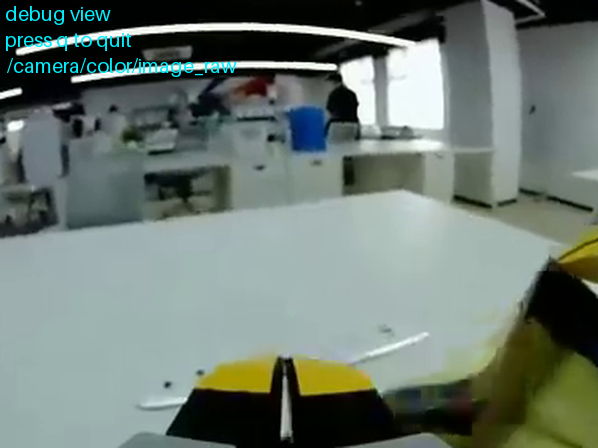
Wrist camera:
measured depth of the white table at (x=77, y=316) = 355 millimetres
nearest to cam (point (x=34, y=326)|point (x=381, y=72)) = Point (x=34, y=326)
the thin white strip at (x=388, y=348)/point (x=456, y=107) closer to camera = The thin white strip at (x=388, y=348)
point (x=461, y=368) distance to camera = 272 millimetres
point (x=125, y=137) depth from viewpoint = 4654 millimetres
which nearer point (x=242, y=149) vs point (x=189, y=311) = Point (x=189, y=311)
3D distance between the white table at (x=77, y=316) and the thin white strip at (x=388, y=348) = 374 millimetres
